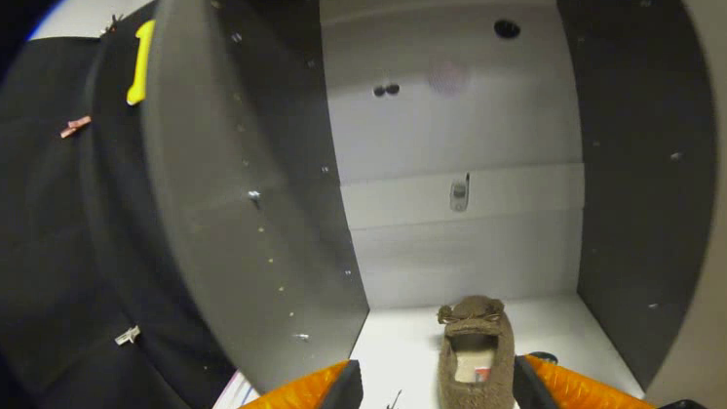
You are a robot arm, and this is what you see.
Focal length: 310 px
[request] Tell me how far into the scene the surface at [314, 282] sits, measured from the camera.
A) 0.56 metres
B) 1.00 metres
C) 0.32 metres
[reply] C)
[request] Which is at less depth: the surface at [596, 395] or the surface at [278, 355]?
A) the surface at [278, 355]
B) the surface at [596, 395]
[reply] B)
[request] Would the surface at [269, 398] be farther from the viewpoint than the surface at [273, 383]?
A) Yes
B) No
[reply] B)
